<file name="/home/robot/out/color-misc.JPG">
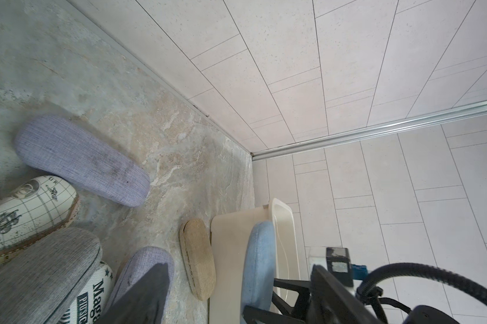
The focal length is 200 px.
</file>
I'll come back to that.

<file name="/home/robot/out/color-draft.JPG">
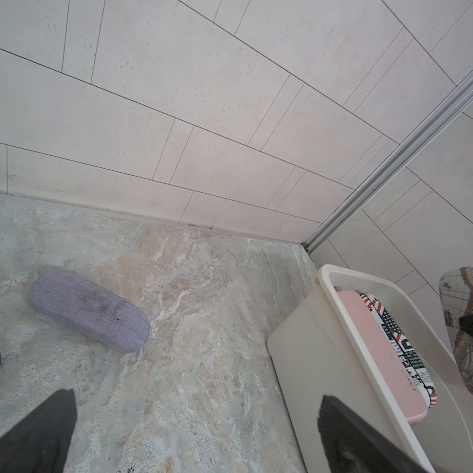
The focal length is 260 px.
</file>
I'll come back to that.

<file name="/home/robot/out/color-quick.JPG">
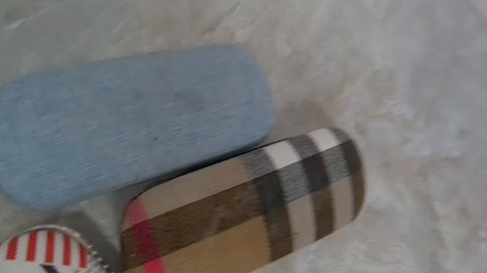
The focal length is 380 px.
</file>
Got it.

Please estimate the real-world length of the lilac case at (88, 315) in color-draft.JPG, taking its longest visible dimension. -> about 162 mm
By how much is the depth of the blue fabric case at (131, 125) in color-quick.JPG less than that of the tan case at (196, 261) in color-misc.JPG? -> 191 mm
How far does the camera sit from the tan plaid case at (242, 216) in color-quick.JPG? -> about 200 mm
